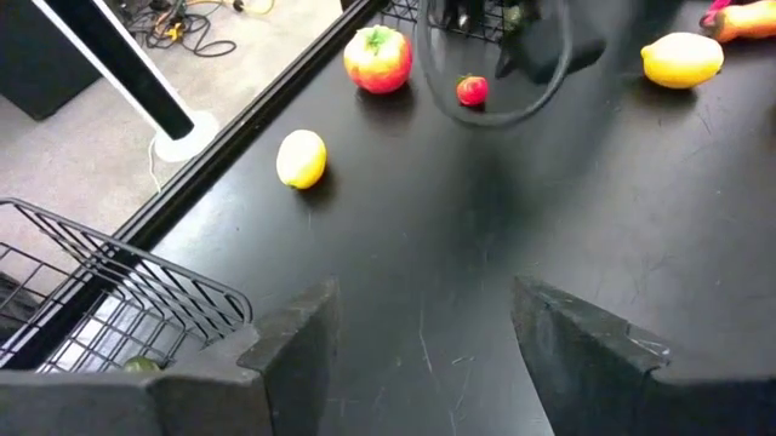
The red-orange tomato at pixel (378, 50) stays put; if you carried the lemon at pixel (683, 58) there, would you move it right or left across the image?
left

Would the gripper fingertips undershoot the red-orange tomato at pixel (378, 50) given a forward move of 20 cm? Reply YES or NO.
YES

